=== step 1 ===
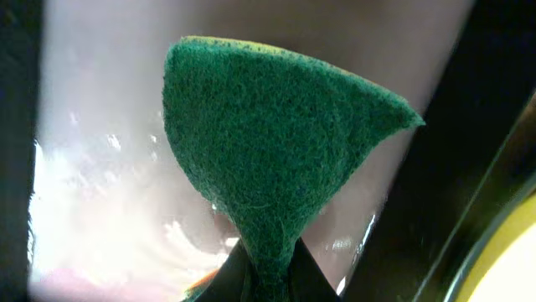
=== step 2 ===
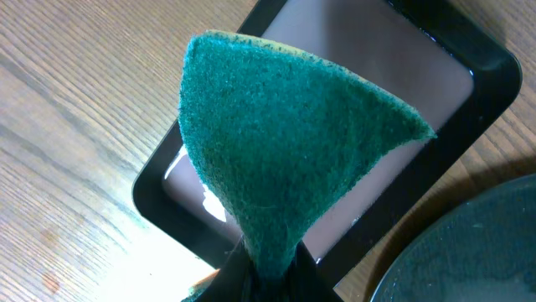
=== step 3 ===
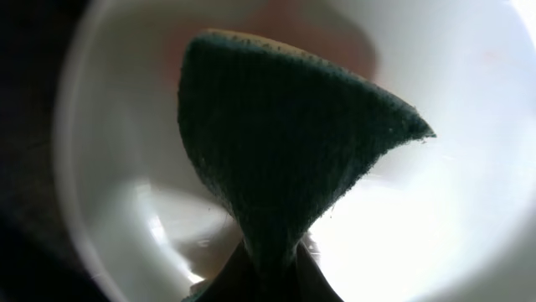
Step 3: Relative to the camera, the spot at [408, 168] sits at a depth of 4.1 inches.
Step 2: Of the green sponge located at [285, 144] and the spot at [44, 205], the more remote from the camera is the spot at [44, 205].
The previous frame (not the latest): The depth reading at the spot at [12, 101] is 10.3 inches.
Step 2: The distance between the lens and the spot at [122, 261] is 11.3 inches.
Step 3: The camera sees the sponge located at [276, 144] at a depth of 2.6 inches.
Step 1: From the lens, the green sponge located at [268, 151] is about 2.7 inches away.
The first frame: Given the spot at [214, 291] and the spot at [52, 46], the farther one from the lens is the spot at [52, 46].
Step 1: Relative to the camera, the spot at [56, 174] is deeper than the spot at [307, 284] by 2.8 inches.
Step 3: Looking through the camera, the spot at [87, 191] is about 3.9 inches away.
